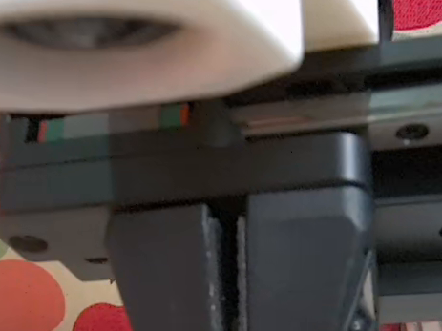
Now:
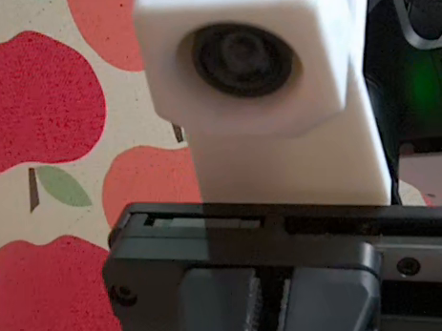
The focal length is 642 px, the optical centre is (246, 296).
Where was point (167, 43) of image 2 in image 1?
moved
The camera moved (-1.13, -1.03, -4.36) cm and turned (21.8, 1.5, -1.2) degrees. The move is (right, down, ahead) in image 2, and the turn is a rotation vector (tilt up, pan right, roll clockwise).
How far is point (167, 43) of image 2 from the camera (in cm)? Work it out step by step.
In image 1: it moved, so can't triangulate
Depth ≈ 10.3 cm
